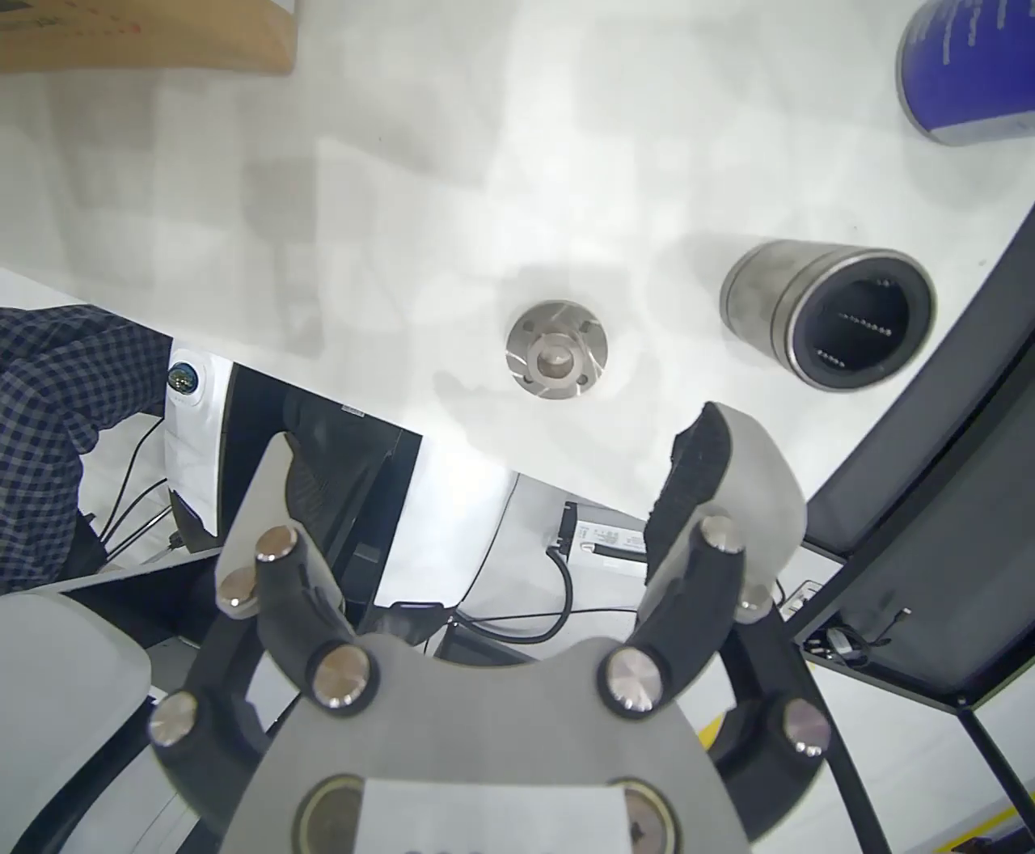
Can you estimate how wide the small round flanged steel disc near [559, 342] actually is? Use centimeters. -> 5.6 cm.
